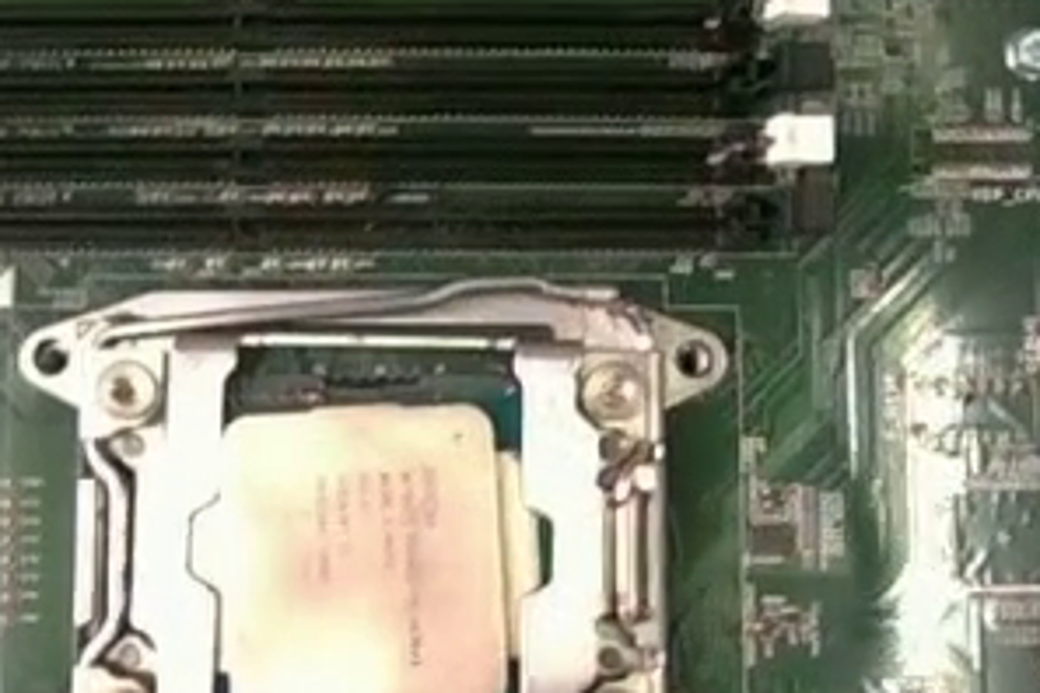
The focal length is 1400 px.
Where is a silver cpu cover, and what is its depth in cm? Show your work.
Location: (327, 572)
Opposite edges: (78, 559), (663, 549)
Span in the image = sqrt((663 - 78)**2 + (559 - 549)**2) = 585 px
True span ~ 8.2 cm
Depth = focal length * true span / span in the image = 1400 * 8.2 / 585 = 19.6 cm
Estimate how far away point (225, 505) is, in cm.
19.4
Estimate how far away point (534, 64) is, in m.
0.206
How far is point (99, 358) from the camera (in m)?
0.199
